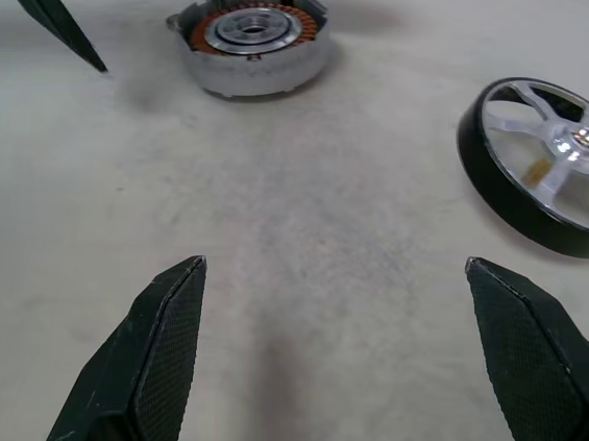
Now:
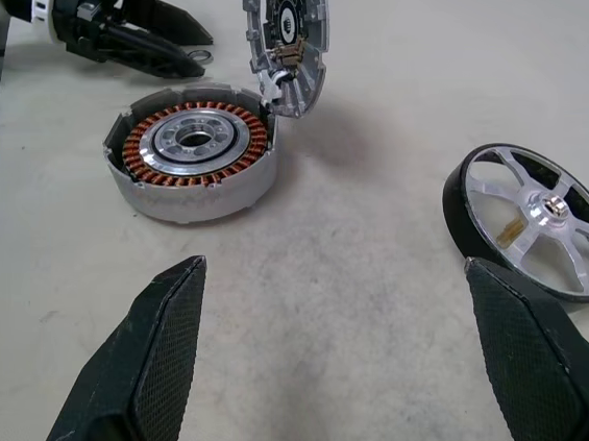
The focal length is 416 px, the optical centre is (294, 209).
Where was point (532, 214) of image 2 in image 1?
[559, 149]
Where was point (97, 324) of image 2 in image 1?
[86, 307]
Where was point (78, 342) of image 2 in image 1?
[67, 327]
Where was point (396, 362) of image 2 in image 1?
[419, 323]
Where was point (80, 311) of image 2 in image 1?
[67, 294]
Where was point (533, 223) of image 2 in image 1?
[561, 159]
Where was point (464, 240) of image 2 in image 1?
[485, 182]
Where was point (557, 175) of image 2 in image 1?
[581, 109]
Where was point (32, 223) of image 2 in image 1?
[11, 206]
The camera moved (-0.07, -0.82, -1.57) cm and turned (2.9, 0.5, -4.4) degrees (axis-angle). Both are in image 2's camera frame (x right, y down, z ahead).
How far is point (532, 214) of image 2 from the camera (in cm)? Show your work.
In image 1: (559, 149)
Lens distortion: small
Without the rotation = (559, 149) rotated by (-2.9, -0.5, 4.4) degrees = (556, 191)
Shift in x = 556 − 532 = 24 px
Pixels from centre = 556 − 294 = 262 px
Depth = (focal length × move right − pixels from centre × move ahead) / shift = (416 × (-0.07) − 262 × (-1.57)) / 24 = (-29.12 − (-411.34)) / 24 = 382.22 / 24 = 15.9 cm
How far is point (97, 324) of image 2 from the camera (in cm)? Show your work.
In image 1: (86, 307)
Lens distortion: small
Without the rotation = (86, 307) rotated by (-2.9, -0.5, 4.4) degrees = (71, 313)
Shift in x = 71 − 97 = -26 px
Pixels from centre = 71 − 294 = -223 px
Depth = (focal length × move right − pixels from centre × move ahead) / shift = (416 × (-0.07) − (-223) × (-1.57)) / (-26) = (-29.12 − 350.11) / (-26) = -379.23 / (-26) = 14.6 cm
